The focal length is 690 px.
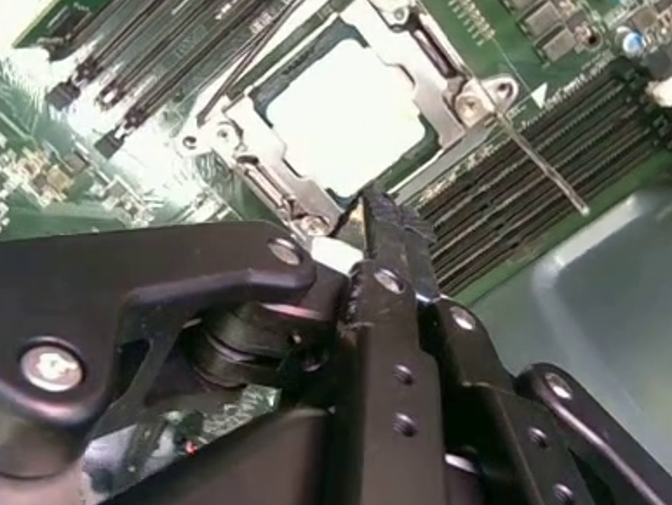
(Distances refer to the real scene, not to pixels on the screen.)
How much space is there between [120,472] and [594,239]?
231 mm

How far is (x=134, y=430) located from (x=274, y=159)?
15.3 centimetres

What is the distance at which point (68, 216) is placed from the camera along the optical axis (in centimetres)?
25.2

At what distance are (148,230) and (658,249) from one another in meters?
0.192

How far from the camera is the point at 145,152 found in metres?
0.242

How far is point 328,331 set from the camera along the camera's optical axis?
11.3 centimetres

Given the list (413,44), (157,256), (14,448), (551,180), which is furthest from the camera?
(551,180)

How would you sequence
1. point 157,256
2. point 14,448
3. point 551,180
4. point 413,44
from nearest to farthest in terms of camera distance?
1. point 14,448
2. point 157,256
3. point 413,44
4. point 551,180

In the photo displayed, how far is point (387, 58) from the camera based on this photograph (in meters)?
0.224

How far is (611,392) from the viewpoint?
0.201 meters

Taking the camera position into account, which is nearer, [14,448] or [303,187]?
[14,448]

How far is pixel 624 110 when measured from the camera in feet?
0.783

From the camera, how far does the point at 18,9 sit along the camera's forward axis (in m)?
0.220

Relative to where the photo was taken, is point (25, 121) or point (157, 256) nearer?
point (157, 256)

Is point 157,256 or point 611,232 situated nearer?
point 157,256

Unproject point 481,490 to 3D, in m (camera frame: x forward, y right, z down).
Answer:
(0.088, 0.019, 0.031)

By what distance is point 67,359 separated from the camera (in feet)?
0.232

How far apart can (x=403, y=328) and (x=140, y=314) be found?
0.136 ft

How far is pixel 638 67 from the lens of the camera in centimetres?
22.2

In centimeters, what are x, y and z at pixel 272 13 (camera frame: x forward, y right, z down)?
(22.2, -2.0, -7.6)

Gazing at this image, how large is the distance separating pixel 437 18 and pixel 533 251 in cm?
9.5

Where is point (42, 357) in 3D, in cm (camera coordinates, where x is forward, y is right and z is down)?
(6.9, -3.0, 1.1)

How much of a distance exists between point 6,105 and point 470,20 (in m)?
0.158
